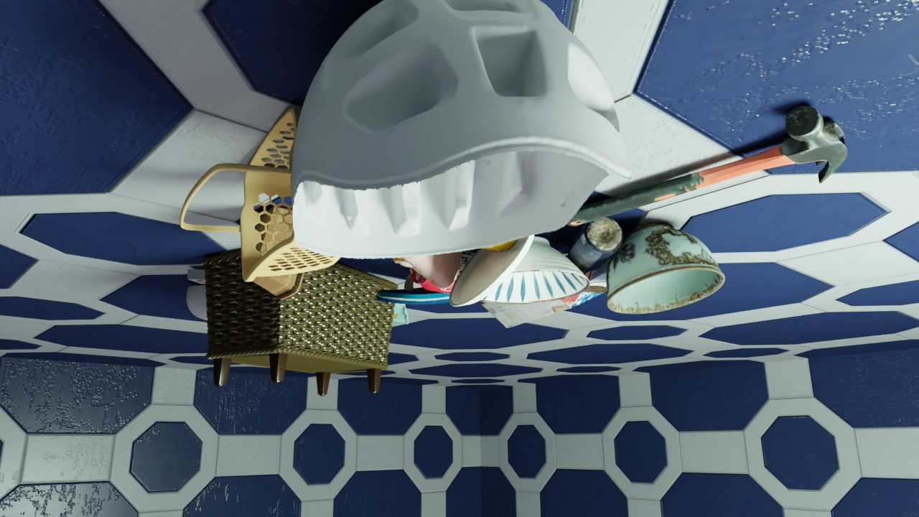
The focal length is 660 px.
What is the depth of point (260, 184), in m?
0.576
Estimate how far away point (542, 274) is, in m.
0.922
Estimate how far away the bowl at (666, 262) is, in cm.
92.1
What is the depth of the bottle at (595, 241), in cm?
94.1
